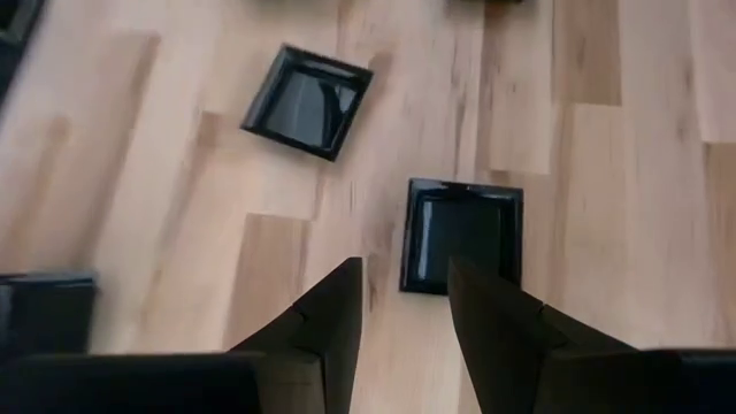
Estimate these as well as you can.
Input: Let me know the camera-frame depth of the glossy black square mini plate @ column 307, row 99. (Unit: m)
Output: 0.234
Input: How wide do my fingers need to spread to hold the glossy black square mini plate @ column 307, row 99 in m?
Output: 0.062
